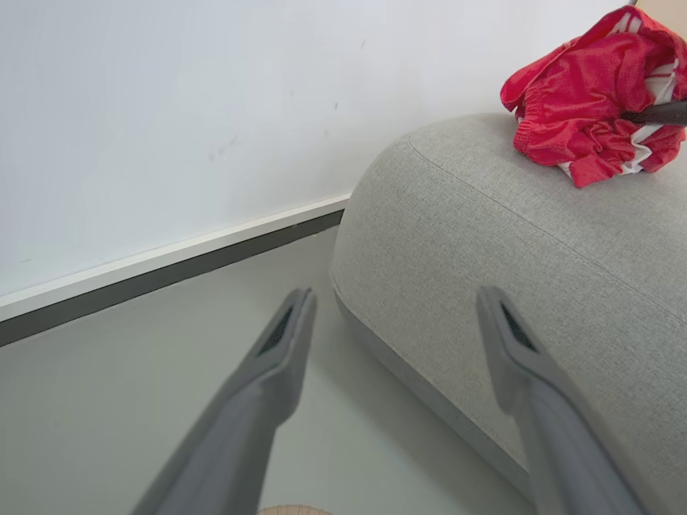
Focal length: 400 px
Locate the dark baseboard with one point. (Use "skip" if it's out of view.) [109, 291]
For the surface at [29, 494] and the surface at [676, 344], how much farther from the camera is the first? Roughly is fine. 11cm, approximately.
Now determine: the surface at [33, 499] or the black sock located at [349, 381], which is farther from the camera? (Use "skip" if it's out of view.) skip
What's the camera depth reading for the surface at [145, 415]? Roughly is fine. The camera is 48cm from the surface at [145, 415].
